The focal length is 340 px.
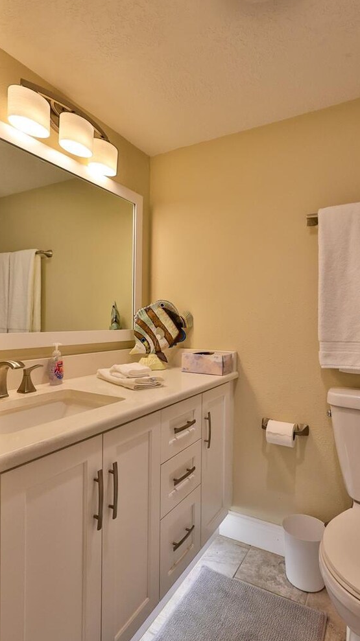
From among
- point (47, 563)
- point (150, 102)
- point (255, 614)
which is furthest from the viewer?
point (150, 102)

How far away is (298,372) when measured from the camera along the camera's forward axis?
1.63 m

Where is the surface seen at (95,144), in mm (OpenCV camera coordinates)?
(-391, -818, 1568)

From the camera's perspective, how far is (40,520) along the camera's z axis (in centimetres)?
79

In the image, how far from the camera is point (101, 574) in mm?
938

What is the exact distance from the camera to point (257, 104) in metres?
1.56

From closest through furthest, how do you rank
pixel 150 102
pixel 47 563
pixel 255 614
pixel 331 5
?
1. pixel 47 563
2. pixel 331 5
3. pixel 255 614
4. pixel 150 102

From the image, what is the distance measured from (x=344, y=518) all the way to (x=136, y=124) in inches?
78.6

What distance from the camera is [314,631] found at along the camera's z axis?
124 cm

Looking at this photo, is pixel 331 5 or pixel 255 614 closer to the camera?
pixel 331 5

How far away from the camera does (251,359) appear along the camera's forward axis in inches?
69.0

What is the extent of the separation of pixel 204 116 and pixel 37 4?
2.69ft

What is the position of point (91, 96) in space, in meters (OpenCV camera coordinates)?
(-0.40, -1.02, 1.53)

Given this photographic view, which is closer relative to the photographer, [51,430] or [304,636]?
[51,430]

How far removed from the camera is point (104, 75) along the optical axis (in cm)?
140

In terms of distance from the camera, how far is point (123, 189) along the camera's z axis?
1.84 meters

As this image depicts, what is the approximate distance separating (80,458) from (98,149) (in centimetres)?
135

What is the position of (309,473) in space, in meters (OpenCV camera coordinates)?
(0.63, 0.74, 1.61)

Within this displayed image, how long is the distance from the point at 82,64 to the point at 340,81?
3.50 ft

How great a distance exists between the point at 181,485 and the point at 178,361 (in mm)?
770

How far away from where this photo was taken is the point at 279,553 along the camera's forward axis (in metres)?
1.66

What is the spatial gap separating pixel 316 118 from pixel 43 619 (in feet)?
6.83

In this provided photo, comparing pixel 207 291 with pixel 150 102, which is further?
pixel 207 291
